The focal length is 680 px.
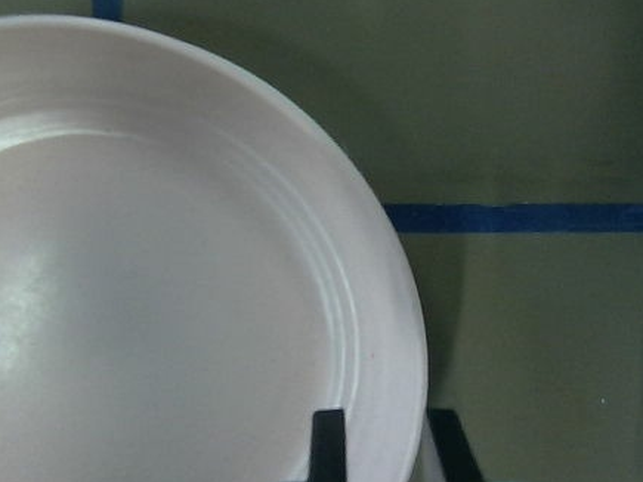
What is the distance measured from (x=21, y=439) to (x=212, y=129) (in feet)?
0.405

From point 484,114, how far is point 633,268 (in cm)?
7.4

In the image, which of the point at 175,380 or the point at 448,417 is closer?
the point at 448,417

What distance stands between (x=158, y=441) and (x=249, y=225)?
0.080 metres

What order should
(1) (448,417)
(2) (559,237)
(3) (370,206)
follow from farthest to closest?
(2) (559,237) > (3) (370,206) > (1) (448,417)

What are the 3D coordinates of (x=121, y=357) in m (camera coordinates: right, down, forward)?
(-0.065, 0.038, 0.228)

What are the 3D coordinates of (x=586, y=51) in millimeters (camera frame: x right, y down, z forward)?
(85, -61, 215)

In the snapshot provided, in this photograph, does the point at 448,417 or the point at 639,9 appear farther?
the point at 639,9

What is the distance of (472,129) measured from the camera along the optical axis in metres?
0.220

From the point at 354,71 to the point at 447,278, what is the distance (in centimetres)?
7.5

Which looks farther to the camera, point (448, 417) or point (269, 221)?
point (269, 221)

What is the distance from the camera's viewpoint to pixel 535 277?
23.1 cm

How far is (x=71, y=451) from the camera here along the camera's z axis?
0.768ft

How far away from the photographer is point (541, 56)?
0.708 feet

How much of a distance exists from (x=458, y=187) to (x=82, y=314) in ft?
0.426

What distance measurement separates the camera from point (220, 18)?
0.212 m

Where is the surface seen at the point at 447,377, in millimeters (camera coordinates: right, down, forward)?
(43, 47, 237)

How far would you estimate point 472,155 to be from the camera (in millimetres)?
222

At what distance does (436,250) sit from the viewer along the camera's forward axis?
0.228 m

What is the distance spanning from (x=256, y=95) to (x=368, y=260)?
0.060 m

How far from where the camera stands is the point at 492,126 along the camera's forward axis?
0.220 m

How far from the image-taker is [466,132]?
22.0cm

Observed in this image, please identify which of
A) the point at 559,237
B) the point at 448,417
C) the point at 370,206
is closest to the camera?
the point at 448,417
